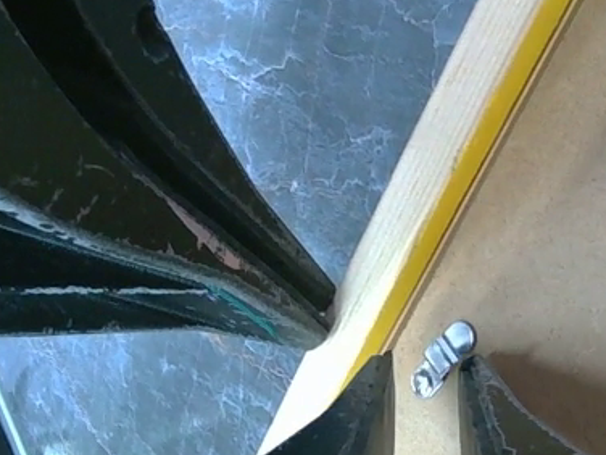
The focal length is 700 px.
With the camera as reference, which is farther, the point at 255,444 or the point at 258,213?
the point at 255,444

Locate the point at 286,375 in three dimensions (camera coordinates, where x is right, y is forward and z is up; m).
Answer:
(-0.005, 0.217, -0.046)

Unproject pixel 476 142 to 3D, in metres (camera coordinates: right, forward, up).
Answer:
(0.036, 0.142, 0.018)

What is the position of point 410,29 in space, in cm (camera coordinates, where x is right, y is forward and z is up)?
(2.8, 18.0, 5.0)

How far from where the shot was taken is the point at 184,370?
26.3 cm

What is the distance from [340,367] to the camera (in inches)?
6.66

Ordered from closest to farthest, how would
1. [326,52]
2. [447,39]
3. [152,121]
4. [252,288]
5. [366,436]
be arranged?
[366,436]
[152,121]
[252,288]
[447,39]
[326,52]

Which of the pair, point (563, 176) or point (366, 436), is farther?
point (563, 176)

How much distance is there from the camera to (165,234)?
126mm

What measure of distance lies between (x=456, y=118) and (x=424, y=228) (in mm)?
24

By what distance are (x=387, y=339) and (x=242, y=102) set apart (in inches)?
4.12

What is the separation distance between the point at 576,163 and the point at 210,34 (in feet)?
0.514

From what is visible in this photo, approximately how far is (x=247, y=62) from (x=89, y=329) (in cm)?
10.9

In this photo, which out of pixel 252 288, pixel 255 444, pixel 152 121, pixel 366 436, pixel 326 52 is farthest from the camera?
pixel 255 444

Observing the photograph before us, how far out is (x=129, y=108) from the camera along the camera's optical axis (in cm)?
12.0

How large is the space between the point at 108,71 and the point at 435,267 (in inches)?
3.12

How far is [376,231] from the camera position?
16.0 cm

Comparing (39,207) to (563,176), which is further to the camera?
(563,176)

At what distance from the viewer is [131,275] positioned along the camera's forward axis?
5.68 inches

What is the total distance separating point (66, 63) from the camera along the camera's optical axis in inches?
4.49

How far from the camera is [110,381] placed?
310 mm

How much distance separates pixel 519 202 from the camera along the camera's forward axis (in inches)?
5.50

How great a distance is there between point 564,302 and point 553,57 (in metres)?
0.049
